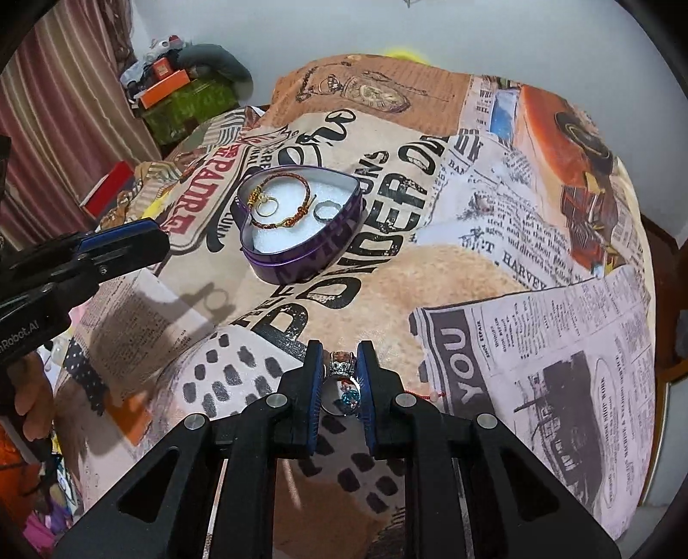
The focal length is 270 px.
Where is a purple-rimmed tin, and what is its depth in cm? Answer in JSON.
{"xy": [299, 262], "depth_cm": 18.0}
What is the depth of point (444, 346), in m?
0.129
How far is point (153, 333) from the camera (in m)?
0.167
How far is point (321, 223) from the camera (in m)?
0.189
